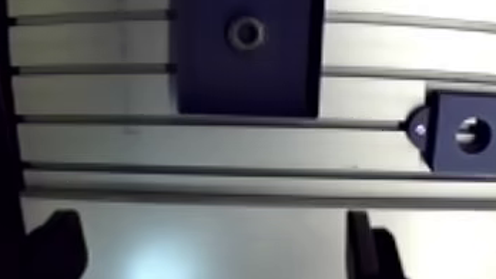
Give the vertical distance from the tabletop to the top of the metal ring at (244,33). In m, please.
0.016 meters.
